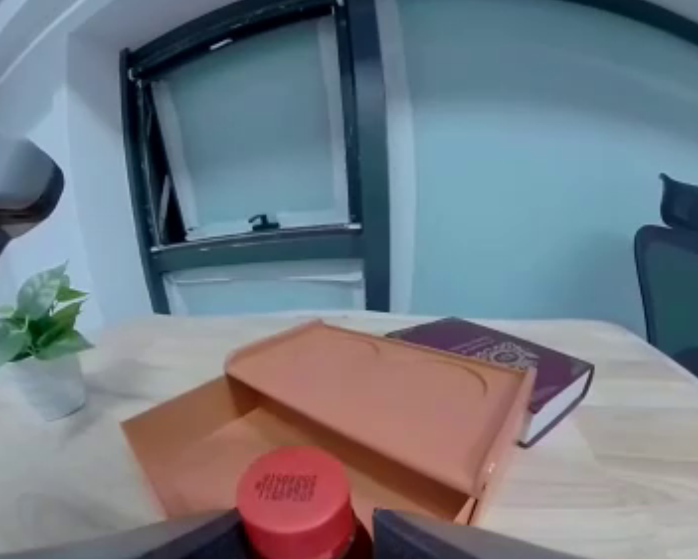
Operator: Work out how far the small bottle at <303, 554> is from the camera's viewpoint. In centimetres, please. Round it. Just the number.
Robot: 7
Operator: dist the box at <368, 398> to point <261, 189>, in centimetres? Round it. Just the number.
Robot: 113
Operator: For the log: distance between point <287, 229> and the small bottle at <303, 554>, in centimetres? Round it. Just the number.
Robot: 112
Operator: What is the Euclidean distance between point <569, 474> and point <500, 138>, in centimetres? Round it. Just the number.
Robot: 98
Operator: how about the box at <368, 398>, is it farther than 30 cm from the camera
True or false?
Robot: False.
